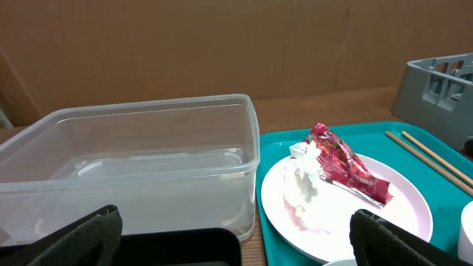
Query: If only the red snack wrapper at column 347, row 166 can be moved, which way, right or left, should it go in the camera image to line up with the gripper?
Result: Left
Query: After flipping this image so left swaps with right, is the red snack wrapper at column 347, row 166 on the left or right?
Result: Left
